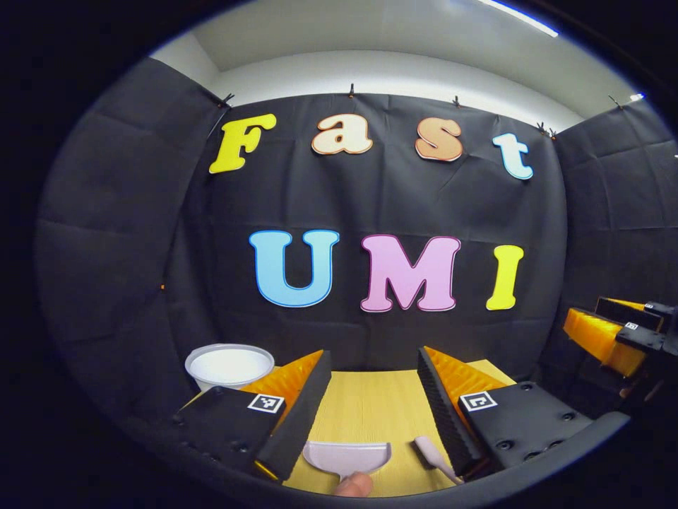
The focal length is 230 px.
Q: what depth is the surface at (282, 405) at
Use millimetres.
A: 66 millimetres from the camera.
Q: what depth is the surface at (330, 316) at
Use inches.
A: 22 inches, roughly.
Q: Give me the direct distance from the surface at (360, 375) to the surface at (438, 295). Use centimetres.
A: That's roughly 33 centimetres.
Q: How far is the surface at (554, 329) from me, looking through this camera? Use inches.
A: It's roughly 19 inches from the lens.
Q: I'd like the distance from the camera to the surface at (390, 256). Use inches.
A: 20 inches or so.
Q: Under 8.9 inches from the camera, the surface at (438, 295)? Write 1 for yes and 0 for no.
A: 0
